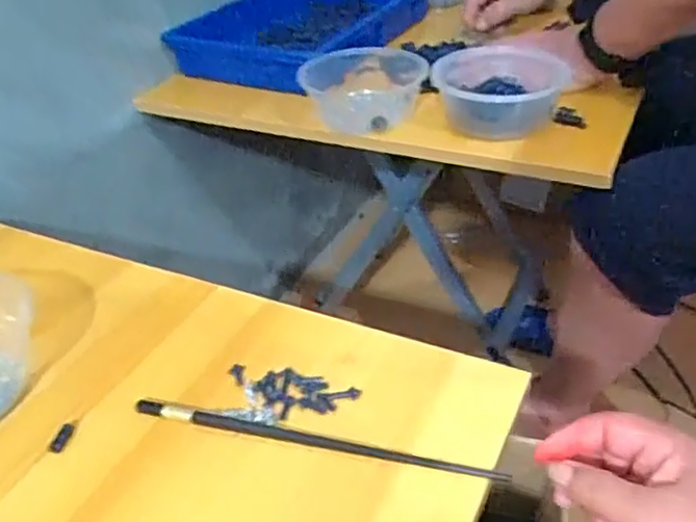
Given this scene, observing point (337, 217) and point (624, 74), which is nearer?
point (624, 74)

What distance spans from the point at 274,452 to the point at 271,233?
0.83m

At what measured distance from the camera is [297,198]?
1229 mm

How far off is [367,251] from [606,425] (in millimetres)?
1001

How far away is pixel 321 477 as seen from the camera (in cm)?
40.4

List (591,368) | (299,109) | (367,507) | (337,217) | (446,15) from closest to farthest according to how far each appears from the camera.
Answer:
(367,507) → (299,109) → (446,15) → (591,368) → (337,217)

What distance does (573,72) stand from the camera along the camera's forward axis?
2.418 feet

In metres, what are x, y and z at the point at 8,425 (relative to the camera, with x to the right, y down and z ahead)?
(-0.213, 0.103, 0.427)

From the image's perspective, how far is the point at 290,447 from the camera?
16.11 inches

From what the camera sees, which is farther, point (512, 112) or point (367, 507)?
point (512, 112)

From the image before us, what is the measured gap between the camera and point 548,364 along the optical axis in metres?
1.12

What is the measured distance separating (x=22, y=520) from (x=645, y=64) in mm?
688

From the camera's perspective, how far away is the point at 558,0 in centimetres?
85.1

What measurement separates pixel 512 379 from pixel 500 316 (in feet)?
2.38

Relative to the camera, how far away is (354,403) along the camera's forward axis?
43.1 centimetres

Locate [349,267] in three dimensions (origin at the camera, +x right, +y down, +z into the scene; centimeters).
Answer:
(0.2, 1.3, 134.6)

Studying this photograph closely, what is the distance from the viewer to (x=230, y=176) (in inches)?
43.89

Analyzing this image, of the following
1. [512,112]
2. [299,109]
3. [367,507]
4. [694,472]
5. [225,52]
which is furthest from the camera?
[225,52]

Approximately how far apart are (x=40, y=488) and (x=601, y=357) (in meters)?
0.92

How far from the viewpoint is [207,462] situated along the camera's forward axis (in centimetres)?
41.0

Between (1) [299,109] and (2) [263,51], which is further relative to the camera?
(2) [263,51]

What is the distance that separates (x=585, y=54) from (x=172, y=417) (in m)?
0.57

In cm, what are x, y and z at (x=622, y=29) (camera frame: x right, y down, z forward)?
(27.1, -22.9, 67.1)
